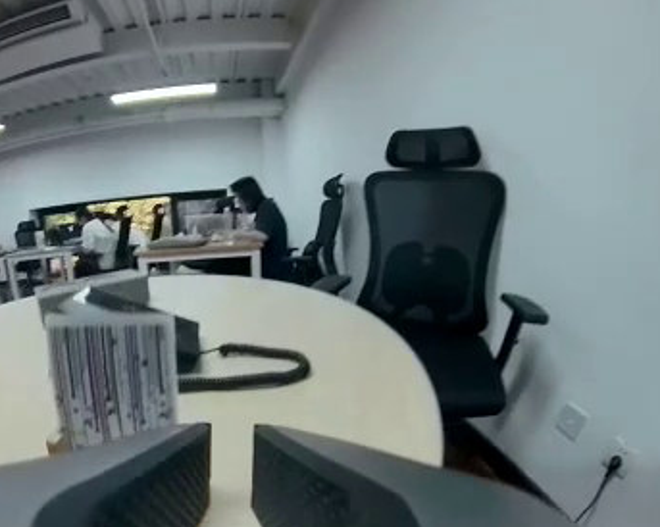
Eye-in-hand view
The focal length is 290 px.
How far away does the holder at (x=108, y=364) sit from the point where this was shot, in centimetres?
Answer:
13 cm
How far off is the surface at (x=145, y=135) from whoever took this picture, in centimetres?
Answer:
357 cm
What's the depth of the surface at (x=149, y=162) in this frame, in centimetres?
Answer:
367 cm
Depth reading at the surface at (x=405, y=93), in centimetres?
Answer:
145 cm
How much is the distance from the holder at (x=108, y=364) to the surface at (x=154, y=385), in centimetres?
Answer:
3 cm
